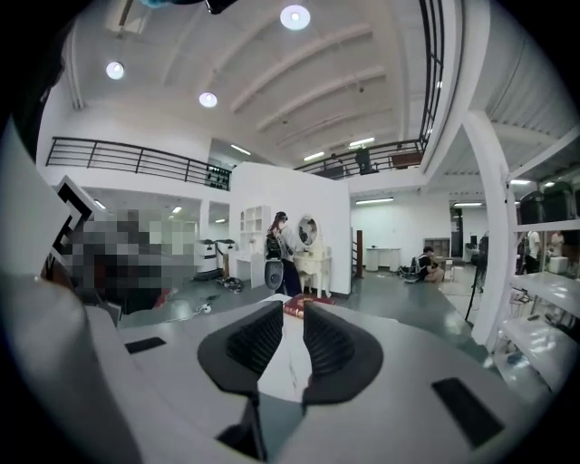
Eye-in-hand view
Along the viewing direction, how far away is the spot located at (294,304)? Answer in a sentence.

Relative to the camera, the spot located at (294,304) sits at a depth of 0.63 meters.

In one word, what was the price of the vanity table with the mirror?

Unknown.

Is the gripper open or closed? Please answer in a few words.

The gripper is open.

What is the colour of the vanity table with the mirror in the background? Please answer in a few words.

White or cream.

